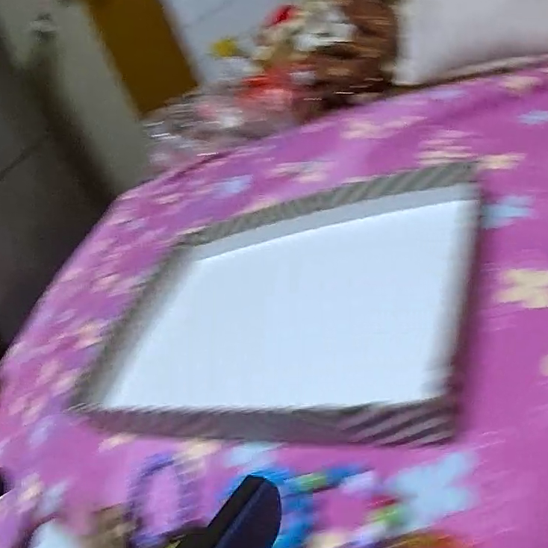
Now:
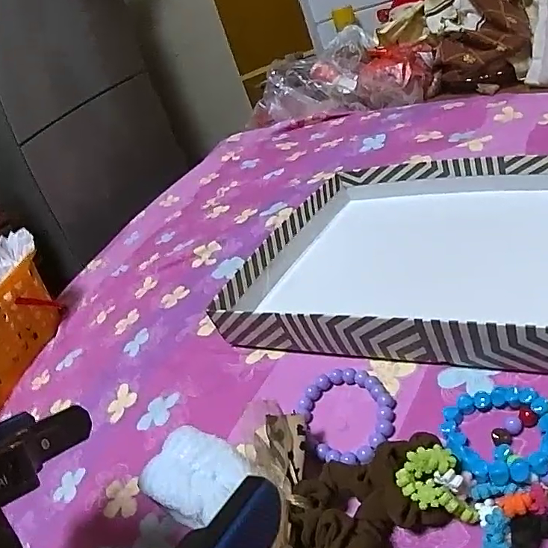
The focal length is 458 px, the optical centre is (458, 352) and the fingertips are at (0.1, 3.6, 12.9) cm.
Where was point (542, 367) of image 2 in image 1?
[310, 439]
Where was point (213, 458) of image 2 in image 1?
out of view
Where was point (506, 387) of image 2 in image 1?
[273, 465]
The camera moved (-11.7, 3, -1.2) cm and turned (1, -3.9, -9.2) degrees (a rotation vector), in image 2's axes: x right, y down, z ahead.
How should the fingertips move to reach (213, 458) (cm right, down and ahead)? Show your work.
Match in image 1: out of view, so can't triangulate
Depth by eye: about 20.4 cm
Right of the camera: about -12.5 cm
Down from the camera: about 5.4 cm
Offset = (right, down, depth) - fingertips = (-12.5, 5.4, 20.4) - (0.1, 3.6, 12.9) = (-12.6, 1.8, 7.5) cm
Would closing now pinch that exact spot? no
